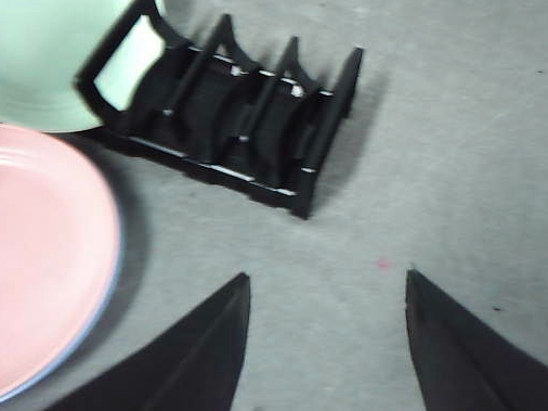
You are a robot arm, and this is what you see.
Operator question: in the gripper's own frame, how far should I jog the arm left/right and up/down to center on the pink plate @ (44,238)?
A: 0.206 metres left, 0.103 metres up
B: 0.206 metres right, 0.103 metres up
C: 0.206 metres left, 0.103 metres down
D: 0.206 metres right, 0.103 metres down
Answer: C
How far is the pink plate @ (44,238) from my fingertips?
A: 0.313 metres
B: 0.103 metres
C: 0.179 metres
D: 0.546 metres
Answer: A
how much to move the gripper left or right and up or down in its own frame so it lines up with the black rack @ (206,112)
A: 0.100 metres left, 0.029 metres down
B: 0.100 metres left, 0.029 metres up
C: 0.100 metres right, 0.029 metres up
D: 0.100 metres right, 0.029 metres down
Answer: A
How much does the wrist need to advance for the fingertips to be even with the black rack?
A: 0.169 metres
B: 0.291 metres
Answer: B
